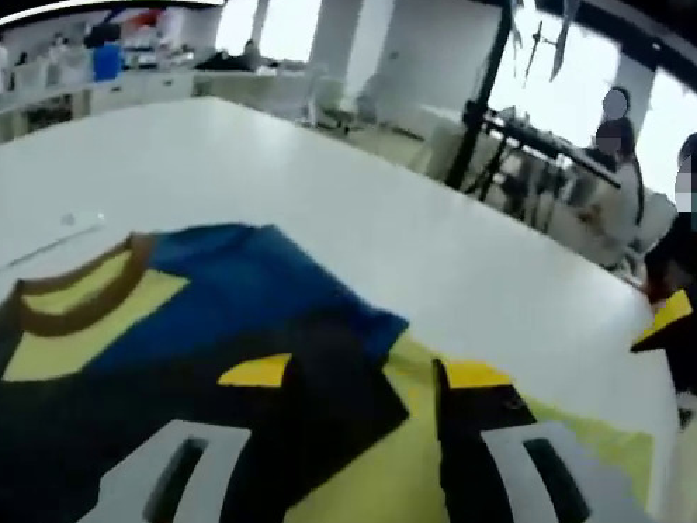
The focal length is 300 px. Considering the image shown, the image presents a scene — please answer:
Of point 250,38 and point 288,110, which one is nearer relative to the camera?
point 288,110

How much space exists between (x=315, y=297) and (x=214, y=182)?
0.696ft

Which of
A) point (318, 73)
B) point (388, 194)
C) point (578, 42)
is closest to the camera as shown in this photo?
point (388, 194)

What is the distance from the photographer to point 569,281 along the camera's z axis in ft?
0.953

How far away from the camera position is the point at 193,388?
0.413 feet

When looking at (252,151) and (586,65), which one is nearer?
(252,151)

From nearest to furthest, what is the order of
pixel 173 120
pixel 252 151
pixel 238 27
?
pixel 252 151, pixel 173 120, pixel 238 27

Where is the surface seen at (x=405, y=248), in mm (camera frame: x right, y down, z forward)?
(54, -12, 281)

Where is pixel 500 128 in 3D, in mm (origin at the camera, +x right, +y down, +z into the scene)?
(297, -254, 486)

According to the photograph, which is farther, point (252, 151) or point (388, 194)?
point (252, 151)

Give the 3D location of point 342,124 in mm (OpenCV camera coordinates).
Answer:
(-80, -1490, 3029)

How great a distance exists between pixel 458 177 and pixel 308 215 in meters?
0.521

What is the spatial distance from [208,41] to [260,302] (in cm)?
679.2

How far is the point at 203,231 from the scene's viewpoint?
0.225m

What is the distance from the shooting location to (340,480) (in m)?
0.111

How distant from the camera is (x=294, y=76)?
1.990 metres

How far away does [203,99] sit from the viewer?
712 mm

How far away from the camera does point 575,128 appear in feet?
8.953

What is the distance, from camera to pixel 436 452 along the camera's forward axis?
5.02 inches

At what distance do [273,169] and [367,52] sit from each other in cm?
416.7

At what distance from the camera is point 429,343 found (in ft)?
0.624

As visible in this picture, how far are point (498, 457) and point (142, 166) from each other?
0.434 metres

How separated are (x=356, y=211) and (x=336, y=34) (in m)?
4.280
